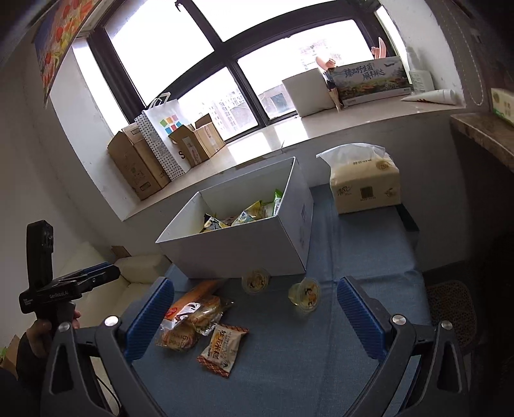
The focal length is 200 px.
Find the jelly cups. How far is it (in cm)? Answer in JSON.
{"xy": [255, 281], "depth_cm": 31.2}
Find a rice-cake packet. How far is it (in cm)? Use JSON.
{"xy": [223, 348], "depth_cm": 23.5}
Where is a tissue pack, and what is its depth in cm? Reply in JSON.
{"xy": [365, 183], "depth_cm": 30.3}
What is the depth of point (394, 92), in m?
0.460
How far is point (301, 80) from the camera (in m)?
0.607
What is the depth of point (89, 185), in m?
0.793
